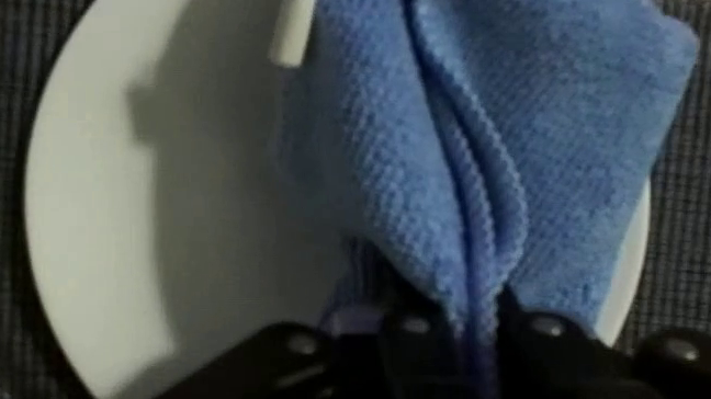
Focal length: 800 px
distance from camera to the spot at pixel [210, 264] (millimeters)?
180 millimeters.
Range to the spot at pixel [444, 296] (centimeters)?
13.6 centimeters.
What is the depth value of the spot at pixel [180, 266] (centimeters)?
17.9 centimeters.
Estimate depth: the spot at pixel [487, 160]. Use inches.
5.5 inches.
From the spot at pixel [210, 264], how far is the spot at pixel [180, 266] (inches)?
0.3 inches.
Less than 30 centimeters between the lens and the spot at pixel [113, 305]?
Yep.
